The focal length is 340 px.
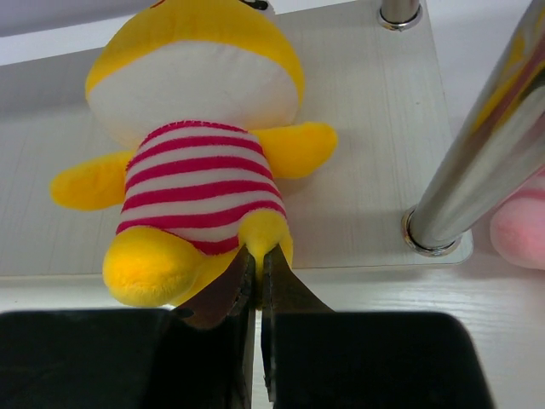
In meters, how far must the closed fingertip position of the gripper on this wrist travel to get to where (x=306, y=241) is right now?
0.052

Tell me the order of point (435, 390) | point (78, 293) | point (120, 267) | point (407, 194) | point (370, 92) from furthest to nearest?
point (78, 293)
point (370, 92)
point (407, 194)
point (120, 267)
point (435, 390)

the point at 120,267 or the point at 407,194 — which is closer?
the point at 120,267

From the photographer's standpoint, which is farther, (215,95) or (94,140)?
(94,140)

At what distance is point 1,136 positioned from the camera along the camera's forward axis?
280 mm

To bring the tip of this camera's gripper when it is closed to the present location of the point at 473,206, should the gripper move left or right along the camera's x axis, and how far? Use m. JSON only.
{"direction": "right", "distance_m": 0.076}

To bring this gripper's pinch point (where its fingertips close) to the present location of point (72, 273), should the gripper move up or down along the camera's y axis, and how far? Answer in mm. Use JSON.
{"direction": "down", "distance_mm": 25}

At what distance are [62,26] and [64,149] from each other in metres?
0.263

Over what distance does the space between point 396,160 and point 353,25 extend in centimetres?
11.3

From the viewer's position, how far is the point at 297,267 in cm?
19.2

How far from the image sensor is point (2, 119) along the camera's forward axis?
0.941ft

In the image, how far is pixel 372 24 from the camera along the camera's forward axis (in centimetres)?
23.8

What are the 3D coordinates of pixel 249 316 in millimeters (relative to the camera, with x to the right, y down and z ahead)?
(-6, 26, 79)

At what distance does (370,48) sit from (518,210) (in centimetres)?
14.0

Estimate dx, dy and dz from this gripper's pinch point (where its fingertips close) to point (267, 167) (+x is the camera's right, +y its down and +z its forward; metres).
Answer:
(0.002, -0.039, 0.019)

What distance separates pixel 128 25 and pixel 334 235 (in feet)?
0.499

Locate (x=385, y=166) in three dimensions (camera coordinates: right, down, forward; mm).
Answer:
(66, -24, 201)

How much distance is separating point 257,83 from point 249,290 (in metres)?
0.109

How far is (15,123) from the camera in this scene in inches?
11.08

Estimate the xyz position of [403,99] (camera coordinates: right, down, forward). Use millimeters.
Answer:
(82, -68, 213)

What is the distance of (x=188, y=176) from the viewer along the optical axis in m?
0.150

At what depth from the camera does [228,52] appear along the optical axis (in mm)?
155

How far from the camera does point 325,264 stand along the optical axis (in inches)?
7.44

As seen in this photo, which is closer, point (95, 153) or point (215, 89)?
point (215, 89)

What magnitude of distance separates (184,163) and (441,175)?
106 millimetres

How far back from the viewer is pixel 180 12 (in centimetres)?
15.5

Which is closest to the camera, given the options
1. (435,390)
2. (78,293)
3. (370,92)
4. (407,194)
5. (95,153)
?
(435,390)
